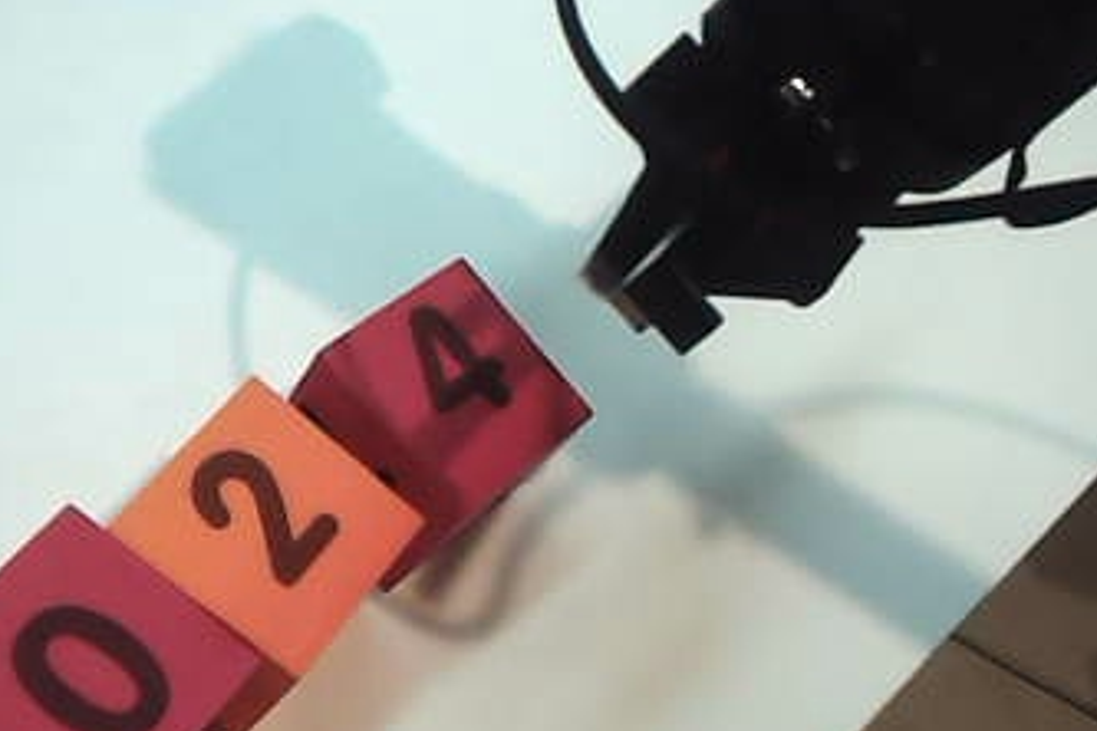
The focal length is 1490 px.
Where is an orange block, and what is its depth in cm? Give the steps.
Location: (261, 518)
Endpoints: (182, 453), (360, 599)
Size in the image = √((360 - 182)² + (599 - 453)²) = 230 px
Actual size ≈ 4.8 cm
Depth = focal length · actual size / size in the image = 1490 · 4.8 / 230 = 31.1 cm
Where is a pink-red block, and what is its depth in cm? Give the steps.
Location: (436, 386)
Endpoints: (351, 330), (493, 504)
Size in the image = √((493 - 351)² + (504 - 330)²) = 225 px
Actual size ≈ 5.0 cm
Depth = focal length · actual size / size in the image = 1490 · 5.0 / 225 = 33.1 cm
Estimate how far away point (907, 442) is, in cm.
48.3
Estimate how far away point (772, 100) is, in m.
0.295
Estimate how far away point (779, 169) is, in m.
0.299
